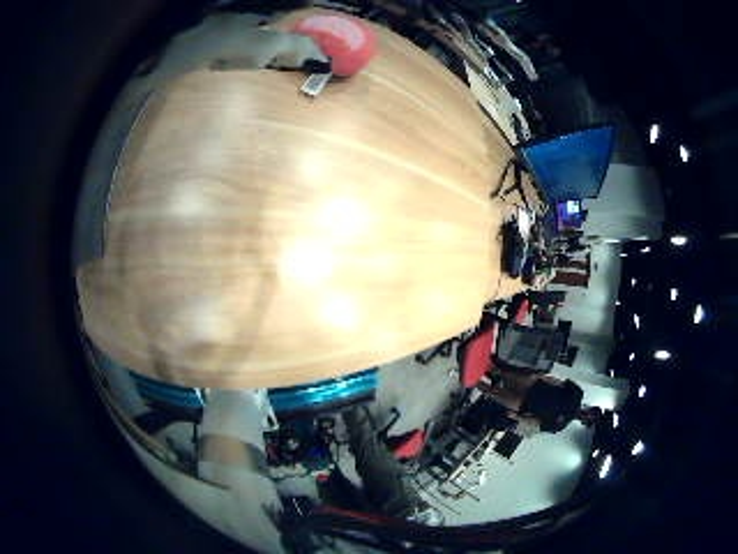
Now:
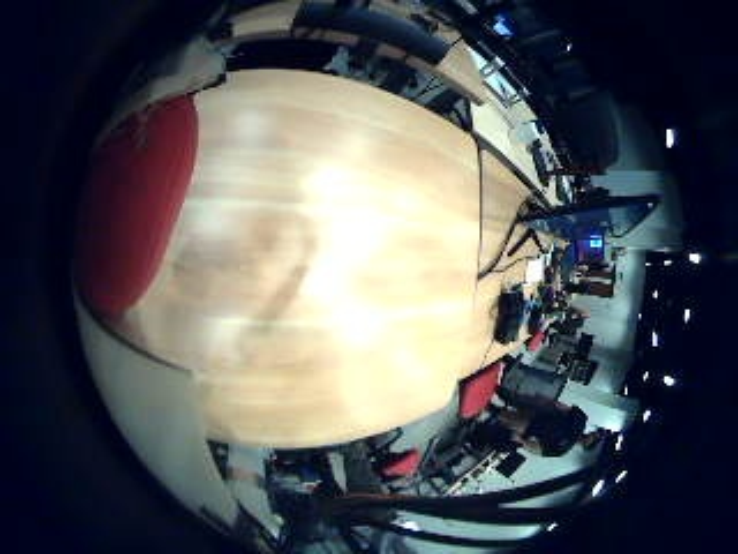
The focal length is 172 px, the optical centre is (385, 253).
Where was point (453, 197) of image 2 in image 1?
[467, 118]
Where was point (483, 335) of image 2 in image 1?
[493, 262]
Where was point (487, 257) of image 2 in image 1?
[490, 185]
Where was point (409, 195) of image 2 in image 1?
[441, 102]
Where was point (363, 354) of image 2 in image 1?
[419, 206]
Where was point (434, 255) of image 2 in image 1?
[461, 148]
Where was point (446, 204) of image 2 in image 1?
[463, 120]
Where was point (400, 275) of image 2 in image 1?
[442, 148]
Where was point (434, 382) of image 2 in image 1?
[471, 279]
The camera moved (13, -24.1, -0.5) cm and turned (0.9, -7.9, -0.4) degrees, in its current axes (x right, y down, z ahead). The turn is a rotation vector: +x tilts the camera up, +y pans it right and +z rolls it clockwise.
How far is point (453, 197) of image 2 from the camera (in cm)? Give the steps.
Match in image 1: (467, 118)
Lens distortion: too large to triangulate
Depth by eye ≈ 34.1 cm
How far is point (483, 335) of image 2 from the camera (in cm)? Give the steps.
Match in image 1: (493, 262)
Lens distortion: too large to triangulate
Depth by eye ≈ 49.5 cm
